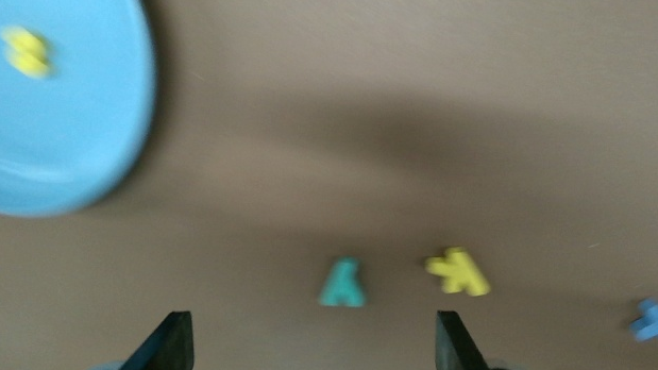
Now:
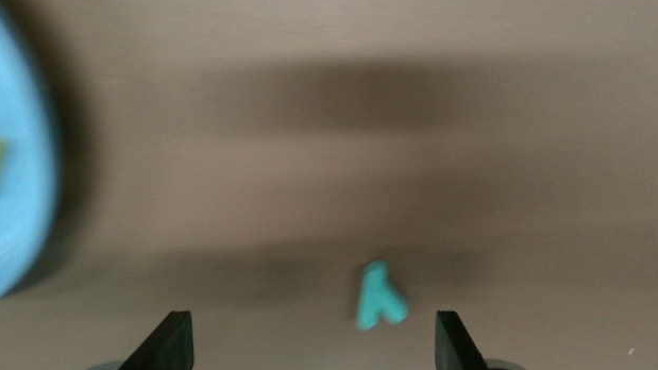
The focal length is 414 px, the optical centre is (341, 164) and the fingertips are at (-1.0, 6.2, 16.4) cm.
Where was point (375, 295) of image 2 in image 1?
[341, 282]
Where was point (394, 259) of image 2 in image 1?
[365, 259]
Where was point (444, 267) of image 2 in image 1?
[401, 274]
